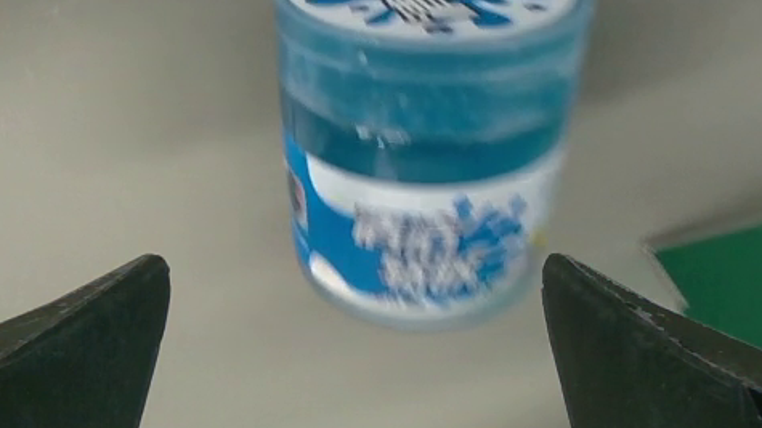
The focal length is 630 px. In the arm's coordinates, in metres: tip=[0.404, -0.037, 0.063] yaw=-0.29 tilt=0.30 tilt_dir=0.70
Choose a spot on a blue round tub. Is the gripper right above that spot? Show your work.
Blue round tub: pixel (425, 127)
Spot straight below the gripper: (353, 273)
Offset right in the picture ≈ 0.011 m
Offset up in the picture ≈ 0.047 m
Picture right, in the arm's axes = (cos(yaw), sin(yaw)) = (cos(-0.29), sin(-0.29)) = (0.958, -0.286)
Picture up, in the arm's axes = (-sin(yaw), cos(yaw)) = (0.286, 0.958)
Move = offset right × picture right + offset up × picture up = 0.011 × (0.958, -0.286) + 0.047 × (0.286, 0.958) = (0.024, 0.042) m
Target = tip + move = (0.404, -0.037) + (0.024, 0.042) = (0.428, 0.005) m
Distance to move = √(0.024² + 0.042²) = 0.048 m
Lined up (within 0.02 m)? 0.048 ≥ 0.02, so no
